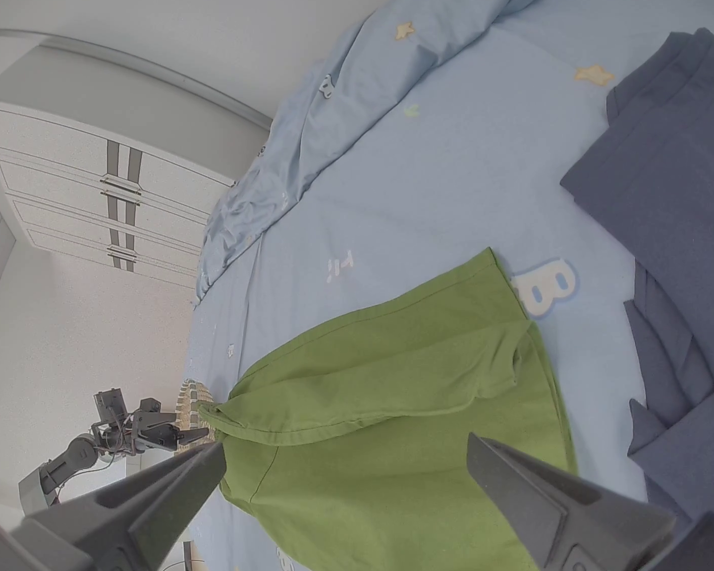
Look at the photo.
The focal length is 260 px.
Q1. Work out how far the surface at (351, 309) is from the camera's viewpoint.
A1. 289 millimeters.

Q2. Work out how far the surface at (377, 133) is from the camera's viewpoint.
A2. 369 millimeters.

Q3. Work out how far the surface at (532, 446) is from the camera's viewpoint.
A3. 116 millimeters.

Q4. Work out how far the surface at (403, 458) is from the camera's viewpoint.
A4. 170 millimeters.

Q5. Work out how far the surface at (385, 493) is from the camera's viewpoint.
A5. 160 millimeters.

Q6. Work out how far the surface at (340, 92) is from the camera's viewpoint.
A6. 396 millimeters.

